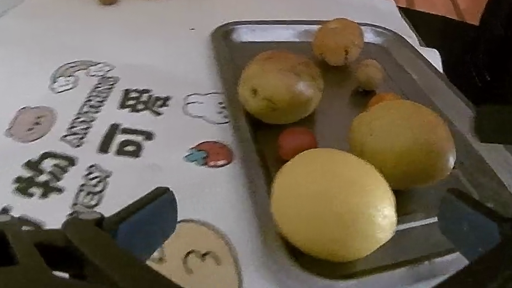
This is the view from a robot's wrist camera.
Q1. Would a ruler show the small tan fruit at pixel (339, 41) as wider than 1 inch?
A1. yes

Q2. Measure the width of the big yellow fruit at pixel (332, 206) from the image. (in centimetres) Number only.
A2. 6.3

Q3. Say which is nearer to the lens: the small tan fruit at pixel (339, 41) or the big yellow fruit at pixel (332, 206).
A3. big yellow fruit

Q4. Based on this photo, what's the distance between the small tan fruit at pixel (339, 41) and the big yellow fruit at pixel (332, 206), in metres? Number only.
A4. 0.211

